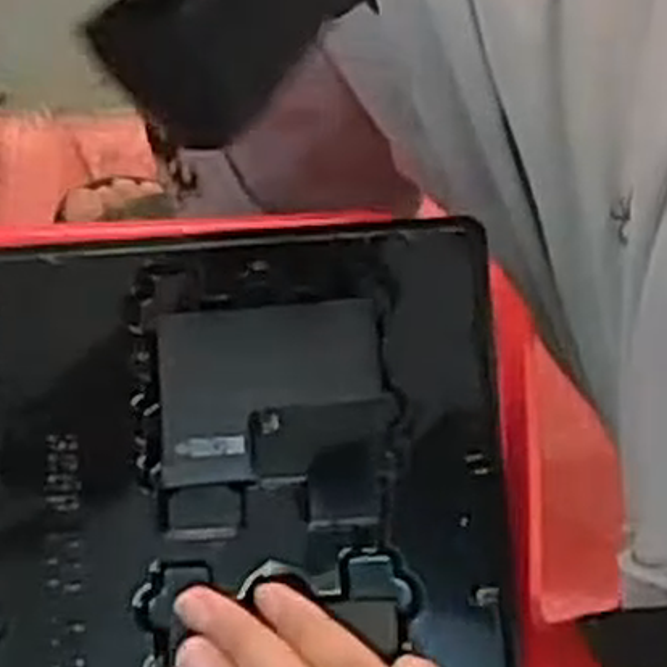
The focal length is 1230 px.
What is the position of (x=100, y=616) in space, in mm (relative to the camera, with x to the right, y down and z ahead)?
(-78, 95, 411)

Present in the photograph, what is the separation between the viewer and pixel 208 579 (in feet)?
1.357

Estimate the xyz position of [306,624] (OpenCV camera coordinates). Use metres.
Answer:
(-0.009, 0.095, 0.400)

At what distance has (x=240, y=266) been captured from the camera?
434 mm

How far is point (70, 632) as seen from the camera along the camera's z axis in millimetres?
411

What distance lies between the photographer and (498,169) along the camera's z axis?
19.02 inches

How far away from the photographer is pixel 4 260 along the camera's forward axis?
440 millimetres

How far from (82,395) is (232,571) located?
3.12 inches

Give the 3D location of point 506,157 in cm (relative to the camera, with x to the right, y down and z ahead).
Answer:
(6.7, -6.8, 48.2)

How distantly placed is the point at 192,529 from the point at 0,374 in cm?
8.7

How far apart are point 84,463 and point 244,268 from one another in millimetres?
87

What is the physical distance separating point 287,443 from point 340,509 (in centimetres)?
2.9

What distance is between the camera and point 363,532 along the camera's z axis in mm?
421

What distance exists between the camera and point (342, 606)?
41.5 cm

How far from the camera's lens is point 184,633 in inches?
16.04

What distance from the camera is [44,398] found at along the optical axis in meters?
0.425
